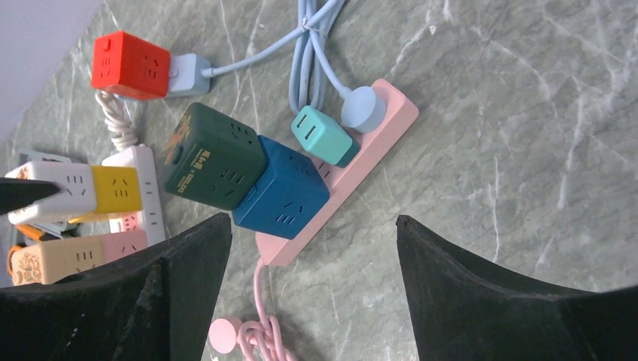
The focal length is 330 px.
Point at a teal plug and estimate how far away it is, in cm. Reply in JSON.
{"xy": [320, 134], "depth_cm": 24.4}
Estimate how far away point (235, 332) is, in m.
0.342
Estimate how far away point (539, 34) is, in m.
0.248
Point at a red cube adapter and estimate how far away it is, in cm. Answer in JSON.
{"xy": [129, 65], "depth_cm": 36.3}
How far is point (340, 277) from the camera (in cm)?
32.2
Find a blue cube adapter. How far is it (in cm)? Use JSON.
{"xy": [281, 192], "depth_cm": 25.2}
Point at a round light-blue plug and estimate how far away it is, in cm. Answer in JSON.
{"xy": [363, 109], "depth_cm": 25.9}
